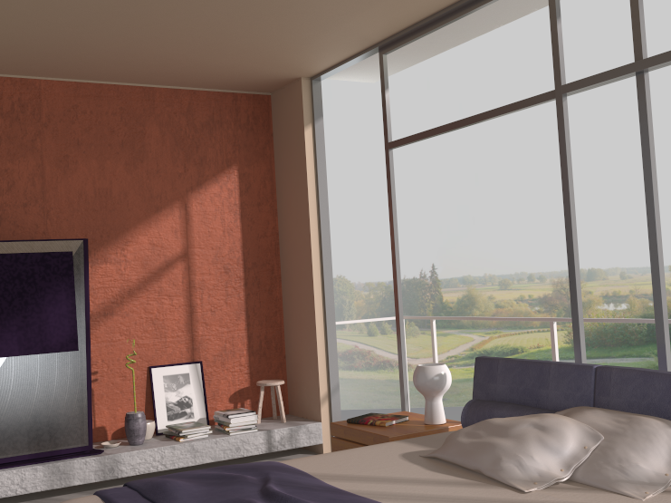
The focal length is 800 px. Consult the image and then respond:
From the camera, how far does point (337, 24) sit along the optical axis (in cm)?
543

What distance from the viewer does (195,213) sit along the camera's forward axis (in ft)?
22.3

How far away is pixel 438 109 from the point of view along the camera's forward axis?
77.0 ft

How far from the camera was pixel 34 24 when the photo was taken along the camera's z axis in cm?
500

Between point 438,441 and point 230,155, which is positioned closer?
point 438,441

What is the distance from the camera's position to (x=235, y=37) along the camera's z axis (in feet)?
18.3

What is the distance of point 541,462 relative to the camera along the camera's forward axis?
328cm

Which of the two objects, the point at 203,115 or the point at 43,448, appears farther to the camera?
the point at 203,115

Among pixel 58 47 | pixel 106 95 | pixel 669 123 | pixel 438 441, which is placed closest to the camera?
pixel 438 441

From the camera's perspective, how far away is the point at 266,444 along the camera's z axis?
6377mm

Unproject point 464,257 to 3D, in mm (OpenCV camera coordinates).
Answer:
(3685, 180, 23256)

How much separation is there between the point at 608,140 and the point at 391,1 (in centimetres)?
1919

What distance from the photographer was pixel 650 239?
4061mm

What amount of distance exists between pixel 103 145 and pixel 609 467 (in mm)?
4709

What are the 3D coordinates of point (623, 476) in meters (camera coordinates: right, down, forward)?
(1.09, 0.85, 3.11)

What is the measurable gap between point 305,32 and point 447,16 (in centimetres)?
98

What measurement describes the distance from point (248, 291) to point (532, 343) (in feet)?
56.5

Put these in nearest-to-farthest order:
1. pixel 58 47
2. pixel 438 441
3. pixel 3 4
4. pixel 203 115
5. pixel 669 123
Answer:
pixel 438 441, pixel 3 4, pixel 58 47, pixel 203 115, pixel 669 123

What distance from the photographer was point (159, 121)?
22.0ft

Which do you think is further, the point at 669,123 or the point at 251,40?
the point at 669,123

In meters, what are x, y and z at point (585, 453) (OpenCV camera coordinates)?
(1.00, 0.81, 3.28)

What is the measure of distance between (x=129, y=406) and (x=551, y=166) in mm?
18654

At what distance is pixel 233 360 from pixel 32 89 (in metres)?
2.76
